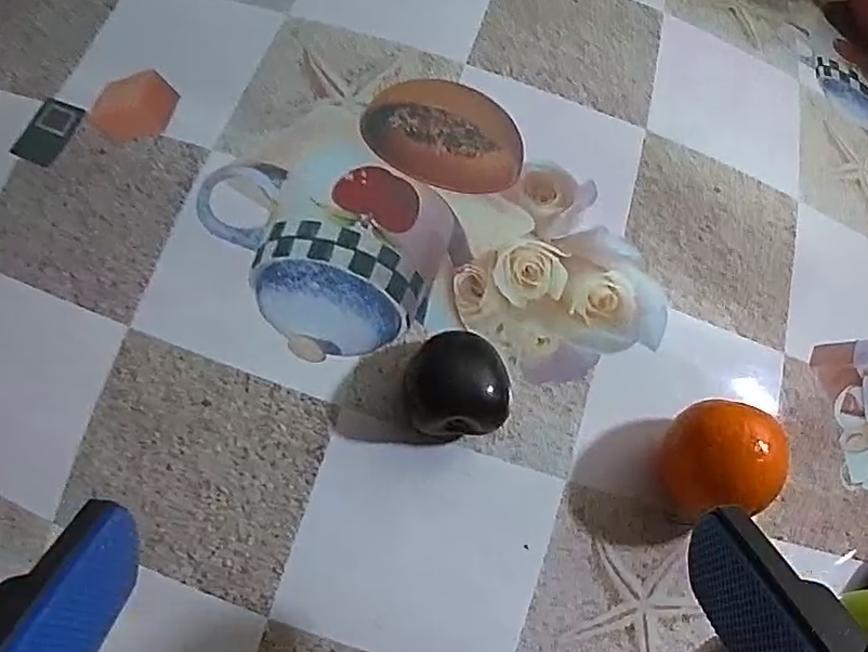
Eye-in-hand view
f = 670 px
Is the orange tangerine at [725, 455] sitting left or right of the dark plum at [455, 386] in the photo?

right

Is the width of the dark plum at [455, 386] under 42 millimeters? Answer yes or no.

yes

